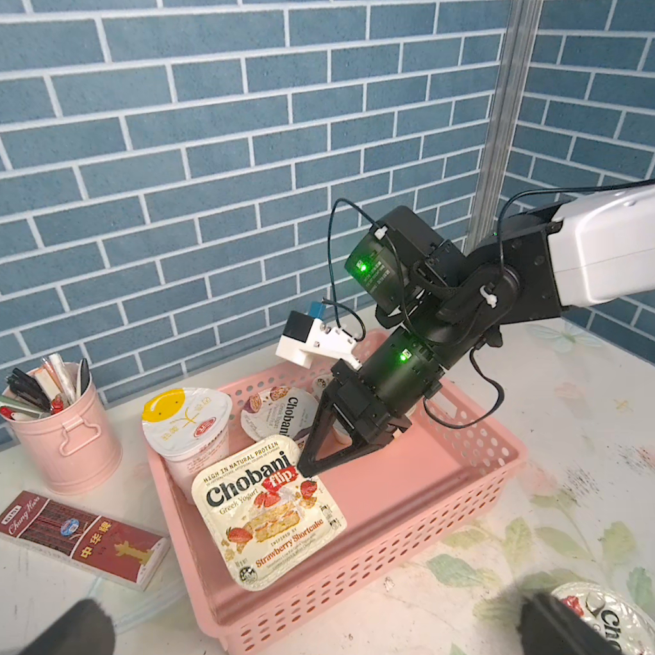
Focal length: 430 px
<question>How far are the gripper fingertips from the pink basket near column 419, row 486? Round it.</question>
<answer>42 centimetres</answer>
